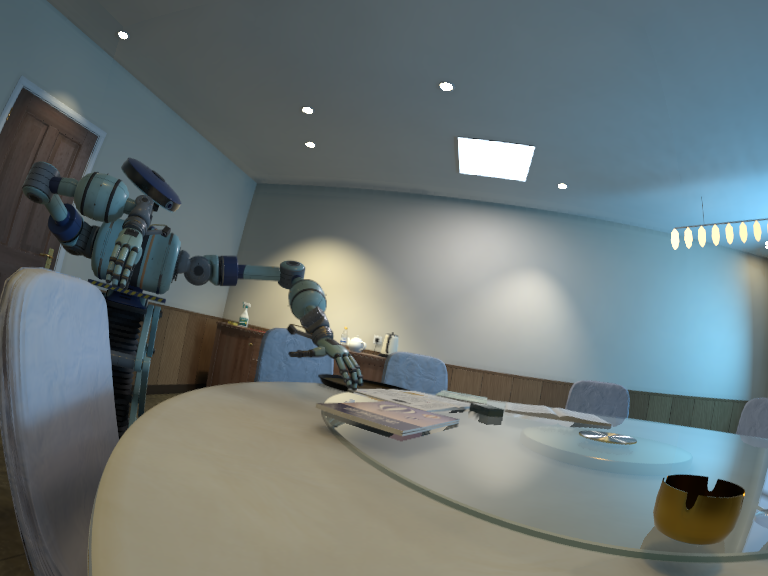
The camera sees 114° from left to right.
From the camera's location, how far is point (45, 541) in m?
0.304

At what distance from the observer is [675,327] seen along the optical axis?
125.95 inches

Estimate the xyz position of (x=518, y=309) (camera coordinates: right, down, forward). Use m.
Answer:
(1.311, 0.210, 3.604)

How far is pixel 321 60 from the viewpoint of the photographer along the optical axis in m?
2.147

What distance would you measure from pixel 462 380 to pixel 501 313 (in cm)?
75.1

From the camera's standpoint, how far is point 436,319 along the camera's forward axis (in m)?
3.755

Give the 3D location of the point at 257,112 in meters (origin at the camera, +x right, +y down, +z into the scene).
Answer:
(-1.054, -1.463, 2.872)

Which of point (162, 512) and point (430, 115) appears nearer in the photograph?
point (162, 512)

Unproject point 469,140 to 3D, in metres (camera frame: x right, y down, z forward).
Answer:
(0.661, -1.139, 2.784)

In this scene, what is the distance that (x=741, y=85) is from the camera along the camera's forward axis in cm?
127.4

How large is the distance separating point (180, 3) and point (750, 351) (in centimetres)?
598.4

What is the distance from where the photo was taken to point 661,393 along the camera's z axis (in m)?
3.099

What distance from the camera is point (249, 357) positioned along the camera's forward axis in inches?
140.31

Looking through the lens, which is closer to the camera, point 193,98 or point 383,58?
point 383,58

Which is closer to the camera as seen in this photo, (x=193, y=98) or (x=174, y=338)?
(x=193, y=98)

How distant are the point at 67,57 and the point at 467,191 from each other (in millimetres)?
3729

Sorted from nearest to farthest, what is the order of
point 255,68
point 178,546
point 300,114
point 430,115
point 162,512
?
point 178,546 → point 162,512 → point 255,68 → point 430,115 → point 300,114

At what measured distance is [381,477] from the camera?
1.589 ft

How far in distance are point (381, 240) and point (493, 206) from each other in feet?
4.038

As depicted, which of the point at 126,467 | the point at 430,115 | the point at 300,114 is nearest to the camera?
the point at 126,467

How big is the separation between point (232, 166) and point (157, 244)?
3.266 metres

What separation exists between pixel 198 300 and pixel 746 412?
15.377ft

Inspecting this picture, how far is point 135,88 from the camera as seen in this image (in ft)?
7.940
